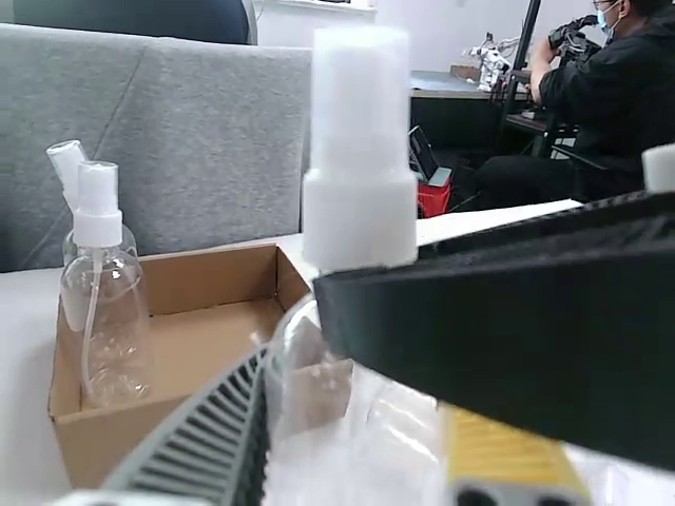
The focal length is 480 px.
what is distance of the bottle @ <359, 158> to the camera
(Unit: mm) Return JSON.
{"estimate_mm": 92}
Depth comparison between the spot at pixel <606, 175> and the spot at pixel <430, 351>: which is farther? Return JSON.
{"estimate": "spot at pixel <606, 175>"}
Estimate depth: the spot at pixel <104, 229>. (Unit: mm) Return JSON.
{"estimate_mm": 249}
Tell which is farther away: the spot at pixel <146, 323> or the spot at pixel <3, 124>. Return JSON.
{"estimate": "spot at pixel <3, 124>"}
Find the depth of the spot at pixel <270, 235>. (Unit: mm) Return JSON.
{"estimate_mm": 520}
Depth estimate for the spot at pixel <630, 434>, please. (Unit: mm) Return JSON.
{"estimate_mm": 50}
